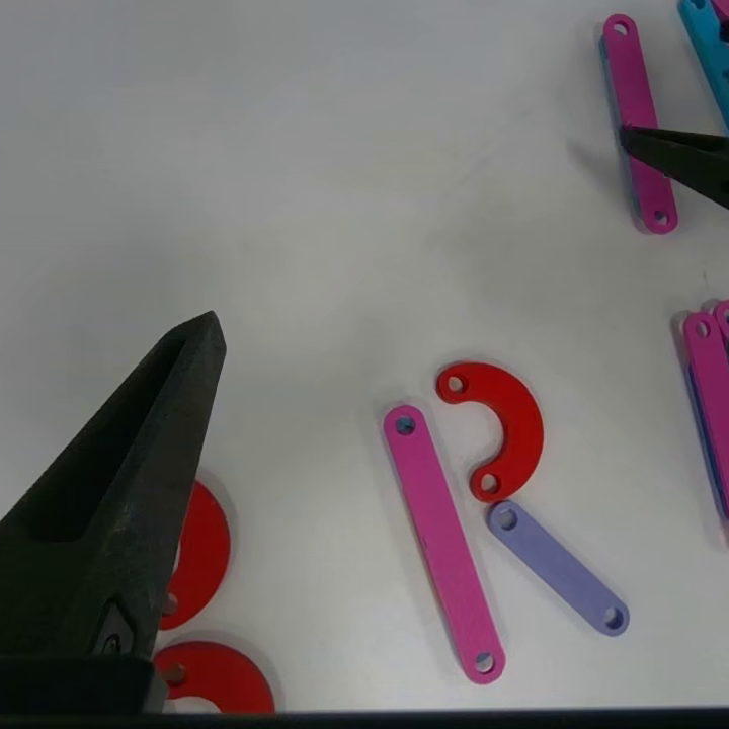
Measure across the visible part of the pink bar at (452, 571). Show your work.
True size ≈ 13.1 cm
Edge pixels: (398, 407), (489, 682)
Size in pixels = √((489 − 398)² + (682 − 407)²) = 290 px
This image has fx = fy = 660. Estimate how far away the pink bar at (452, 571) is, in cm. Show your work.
Distance from the camera = focal length × true size ÷ size in pixels = 660 × 13.1 ÷ 290 = 29.8 cm
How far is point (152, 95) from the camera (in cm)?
32.3
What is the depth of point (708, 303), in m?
0.363
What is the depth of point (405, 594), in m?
0.302
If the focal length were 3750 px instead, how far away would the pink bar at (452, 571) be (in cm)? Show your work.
Distance from the camera = focal length × true size ÷ size in pixels = 3750 × 13.1 ÷ 290 = 169.4 cm
